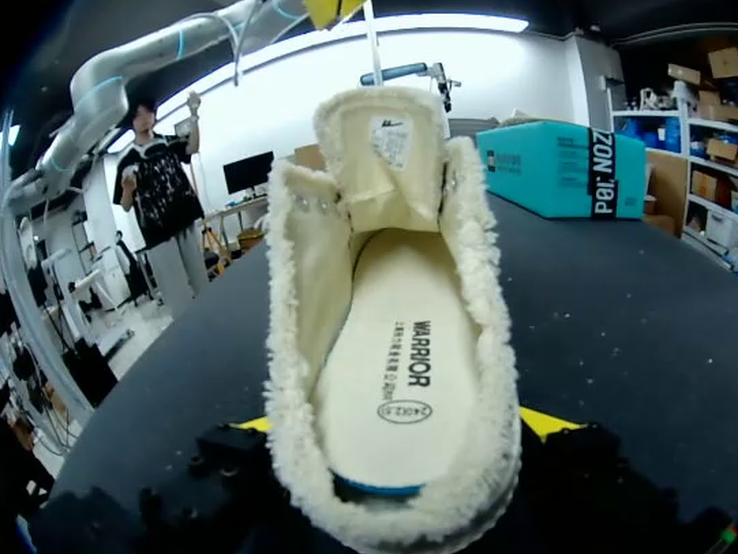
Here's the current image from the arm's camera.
depth of the insole @ (394, 380)
Tell me briefly.
Looking through the camera, the insole @ (394, 380) is about 0.10 m away.

What is the distance between the insole @ (394, 380) and the spot at pixel (306, 104), measured point to point? Tell me briefly.
The distance from the insole @ (394, 380) to the spot at pixel (306, 104) is 3.66 m.

Say how far the spot at pixel (246, 146) is from the spot at pixel (367, 168). Tell me briefly.
The distance from the spot at pixel (246, 146) to the spot at pixel (367, 168) is 3.74 m.

Give me the range from the camera to the spot at pixel (302, 339). Tell me briefly.
Relative to the camera, the spot at pixel (302, 339) sits at a depth of 0.10 m.

What's the camera's distance to the spot at pixel (306, 104)? Tell me briefly.
The camera sees the spot at pixel (306, 104) at a depth of 2.96 m.

Is it the case that the spot at pixel (569, 89) is closer to the camera than the spot at pixel (367, 168)? (yes/no)
No

